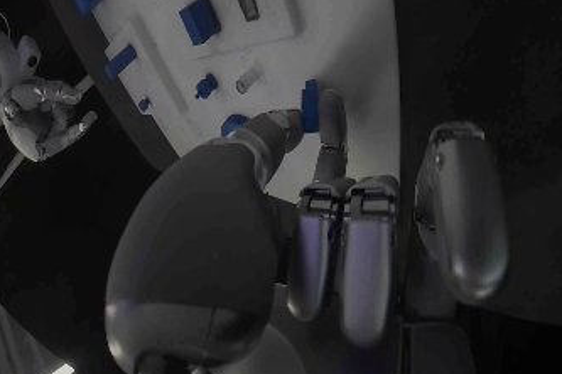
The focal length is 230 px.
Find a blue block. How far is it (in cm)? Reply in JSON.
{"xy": [198, 19], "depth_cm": 12.7}
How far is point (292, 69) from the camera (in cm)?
14.4
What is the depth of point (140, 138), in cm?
53.4
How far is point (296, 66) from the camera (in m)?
0.14
